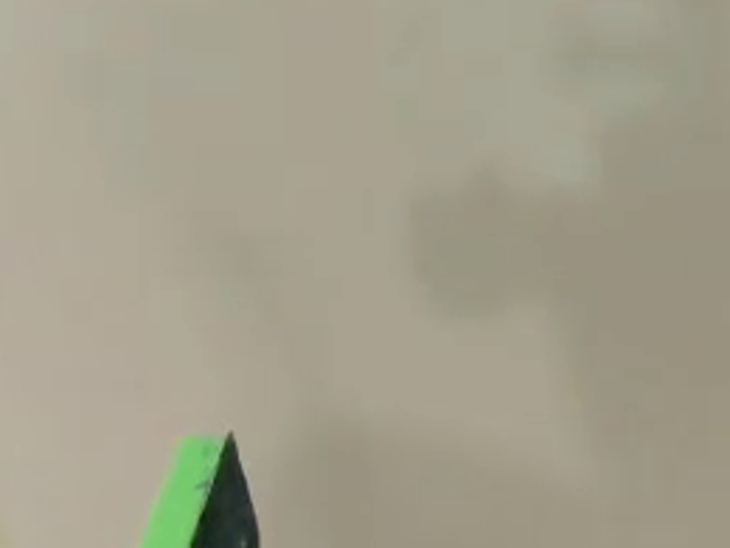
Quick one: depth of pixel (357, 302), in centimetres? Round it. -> Depth: 37 cm.
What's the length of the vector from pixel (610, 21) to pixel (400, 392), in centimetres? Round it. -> About 15 cm apart.
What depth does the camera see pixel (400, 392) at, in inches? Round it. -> Somewhere near 15 in.
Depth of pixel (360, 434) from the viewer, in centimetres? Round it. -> Depth: 38 cm.
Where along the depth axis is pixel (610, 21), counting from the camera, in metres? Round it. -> Close to 0.32 m.
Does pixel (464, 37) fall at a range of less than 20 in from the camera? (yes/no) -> yes
